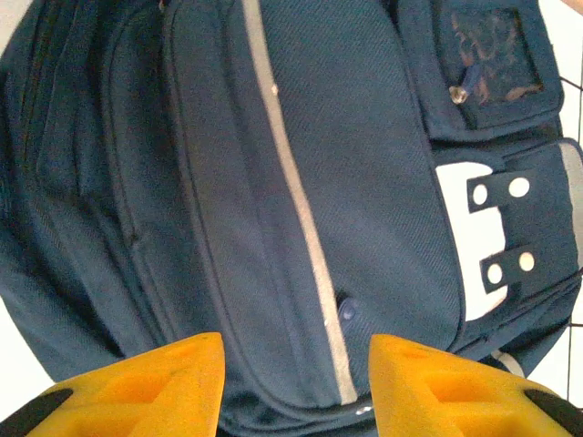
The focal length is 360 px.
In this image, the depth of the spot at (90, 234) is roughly 15.5 cm.
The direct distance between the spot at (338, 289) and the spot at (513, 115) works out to 21.9 cm.
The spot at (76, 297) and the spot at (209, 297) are 6.0 cm apart.
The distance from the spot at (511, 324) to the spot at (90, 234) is 29.8 cm.
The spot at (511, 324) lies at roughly 28.0 cm from the camera.
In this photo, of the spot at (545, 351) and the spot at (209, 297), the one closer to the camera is the spot at (209, 297).
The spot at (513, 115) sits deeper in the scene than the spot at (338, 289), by 9.4 cm.
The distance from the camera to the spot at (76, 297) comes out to 16.0 cm.
